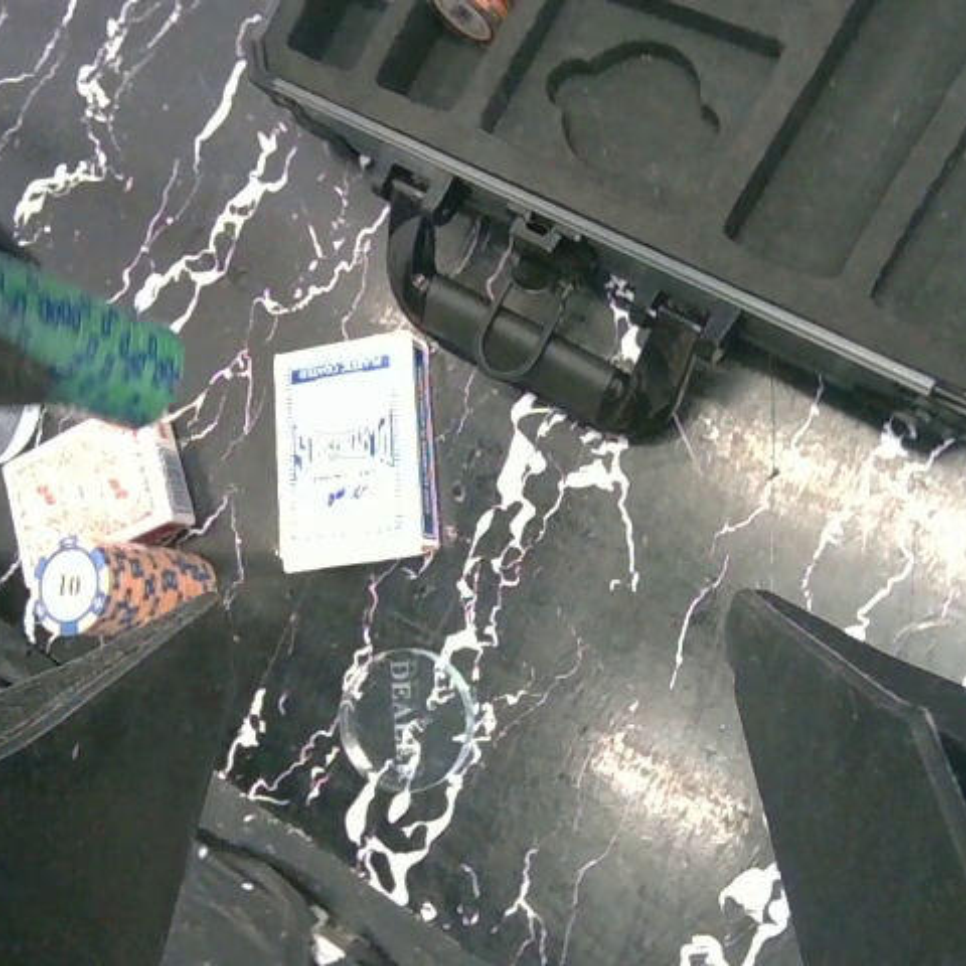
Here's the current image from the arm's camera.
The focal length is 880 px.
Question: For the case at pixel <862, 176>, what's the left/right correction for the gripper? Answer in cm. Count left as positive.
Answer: -13.5

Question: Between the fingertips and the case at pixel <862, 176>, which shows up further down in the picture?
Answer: the fingertips

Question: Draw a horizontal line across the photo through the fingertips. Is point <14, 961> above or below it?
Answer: below

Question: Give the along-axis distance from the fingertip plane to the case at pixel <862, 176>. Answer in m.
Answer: 0.186

